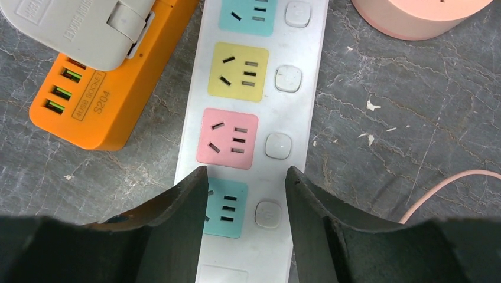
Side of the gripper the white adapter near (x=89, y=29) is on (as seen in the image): left
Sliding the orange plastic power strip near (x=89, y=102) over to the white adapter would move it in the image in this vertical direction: up.
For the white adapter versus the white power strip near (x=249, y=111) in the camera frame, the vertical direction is up.
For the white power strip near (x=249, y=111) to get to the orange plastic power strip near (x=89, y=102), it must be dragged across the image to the left.
